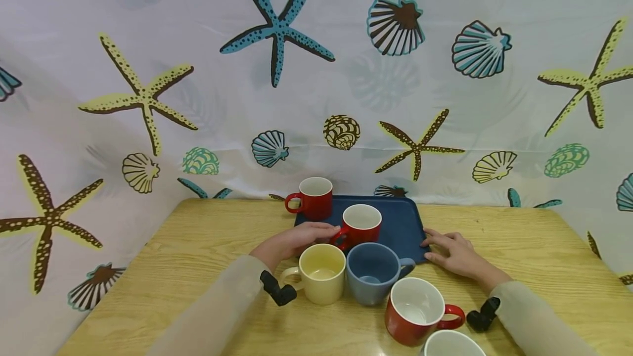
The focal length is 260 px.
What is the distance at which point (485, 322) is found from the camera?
0.427 metres

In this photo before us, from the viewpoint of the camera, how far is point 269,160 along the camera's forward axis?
0.636 metres

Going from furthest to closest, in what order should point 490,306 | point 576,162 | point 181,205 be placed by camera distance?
point 181,205 → point 576,162 → point 490,306

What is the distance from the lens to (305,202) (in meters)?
0.633

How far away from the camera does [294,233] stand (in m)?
0.458

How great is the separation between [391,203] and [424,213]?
8.8 centimetres

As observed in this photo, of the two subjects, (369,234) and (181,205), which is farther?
(181,205)

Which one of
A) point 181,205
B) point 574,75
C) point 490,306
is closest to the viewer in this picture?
point 490,306

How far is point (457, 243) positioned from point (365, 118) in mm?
337

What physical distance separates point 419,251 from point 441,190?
0.687ft

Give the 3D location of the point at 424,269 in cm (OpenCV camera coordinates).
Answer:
(18.9, 21.5, 54.9)

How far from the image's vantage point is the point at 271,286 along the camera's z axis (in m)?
0.387

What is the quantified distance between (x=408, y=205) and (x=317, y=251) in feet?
1.049

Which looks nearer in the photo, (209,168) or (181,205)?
(209,168)

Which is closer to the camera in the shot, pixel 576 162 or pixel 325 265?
pixel 325 265

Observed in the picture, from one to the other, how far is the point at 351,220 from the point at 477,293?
0.281 metres

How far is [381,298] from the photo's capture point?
45.2 centimetres

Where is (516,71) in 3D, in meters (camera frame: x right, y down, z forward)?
(0.326, -0.207, 0.469)

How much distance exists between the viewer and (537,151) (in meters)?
0.580

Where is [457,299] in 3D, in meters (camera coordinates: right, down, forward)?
(0.225, 0.249, 0.481)

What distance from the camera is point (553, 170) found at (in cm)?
61.1

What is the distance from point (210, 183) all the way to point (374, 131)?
0.454 metres

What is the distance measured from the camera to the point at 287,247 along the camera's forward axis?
1.490 feet
